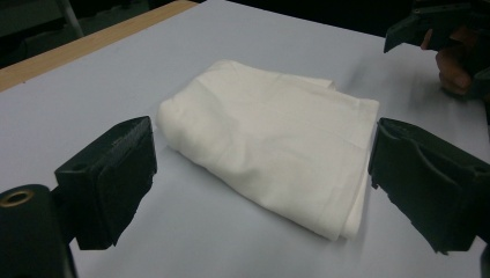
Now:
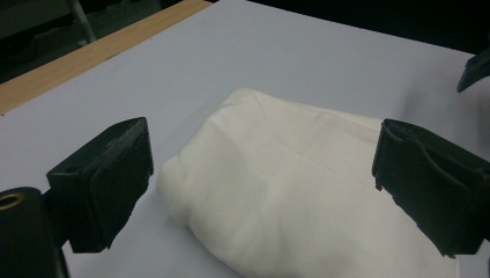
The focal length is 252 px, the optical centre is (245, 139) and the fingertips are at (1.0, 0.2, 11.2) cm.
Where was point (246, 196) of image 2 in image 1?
[224, 128]
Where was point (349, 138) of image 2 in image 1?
[301, 91]
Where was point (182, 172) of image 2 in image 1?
[175, 108]
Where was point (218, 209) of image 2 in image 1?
[203, 133]
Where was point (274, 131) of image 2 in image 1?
[245, 88]
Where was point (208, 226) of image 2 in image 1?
[196, 148]
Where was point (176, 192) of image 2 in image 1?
[171, 120]
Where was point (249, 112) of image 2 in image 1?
[226, 75]
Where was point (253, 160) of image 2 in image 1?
[229, 106]
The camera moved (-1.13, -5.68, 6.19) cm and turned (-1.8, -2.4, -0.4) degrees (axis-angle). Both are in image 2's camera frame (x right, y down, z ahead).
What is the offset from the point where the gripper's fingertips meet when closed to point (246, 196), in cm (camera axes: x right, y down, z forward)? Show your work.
Match in image 1: (224, 128)
Lens distortion: small
With the camera's turn undone = (224, 128) rotated by (1.8, 2.4, 0.4) degrees = (235, 120)
Parallax in y = 120 - 196 = -76 px
Pixels from centre = 120 - 139 = -19 px
Depth = (focal length · move down - pixels from centre · move ahead) / parallax = (252 · (-5.68) - (-19) · 6.19) / (-76) = (-1431.36 - (-117.61)) / (-76) = -1313.75 / (-76) = 17.3 cm
Right of the camera = (x - centre x) · depth / focal length = (246 - 245) · 17.3 / 252 = 0.1 cm
Down from the camera = (y - centre y) · depth / focal length = (196 - 139) · 17.3 / 252 = 3.9 cm
From the fingertips = (right, down, depth) - fingertips = (0.1, 3.9, 17.3) - (1.0, 0.2, 11.2) = (-0.9, 3.7, 6.1) cm
If I closed now, would that point be between the fingertips? no
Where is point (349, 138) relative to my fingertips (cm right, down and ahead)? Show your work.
Match in image 1: (301, 91)
Lens distortion: small
With the camera's turn undone = (301, 91) rotated by (1.8, 2.4, 0.4) degrees = (313, 83)
Parallax in y = 83 - 138 = -55 px
Pixels from centre = 83 - 139 = -56 px
Depth = (focal length · move down - pixels from centre · move ahead) / parallax = (252 · (-5.68) - (-56) · 6.19) / (-55) = (-1431.36 - (-346.64)) / (-55) = -1084.72 / (-55) = 19.7 cm
Right of the camera = (x - centre x) · depth / focal length = (349 - 245) · 19.7 / 252 = 8.1 cm
Down from the camera = (y - centre y) · depth / focal length = (138 - 139) · 19.7 / 252 = -0.1 cm
From the fingertips = (right, down, depth) - fingertips = (8.1, -0.1, 19.7) - (1.0, 0.2, 11.2) = (7.1, -0.3, 8.5) cm
If I closed now, would that point be between the fingertips? no
